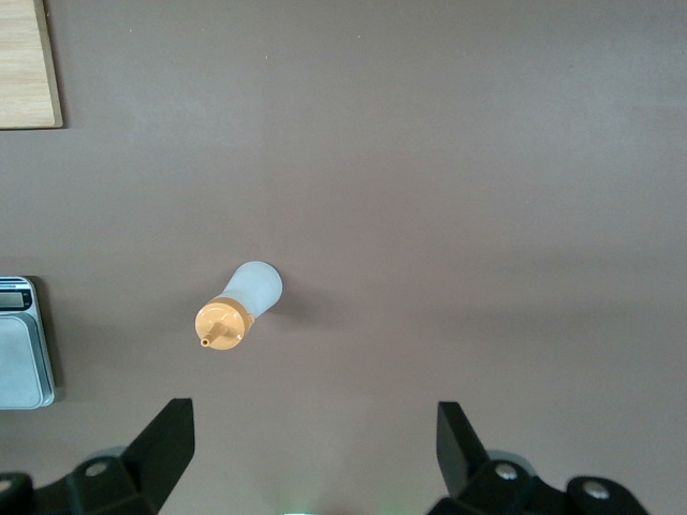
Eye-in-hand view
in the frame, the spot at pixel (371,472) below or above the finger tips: below
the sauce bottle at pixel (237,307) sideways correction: left: 3.9 inches
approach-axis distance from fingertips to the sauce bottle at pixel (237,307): 10.6 inches
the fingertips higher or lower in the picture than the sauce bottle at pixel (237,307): lower
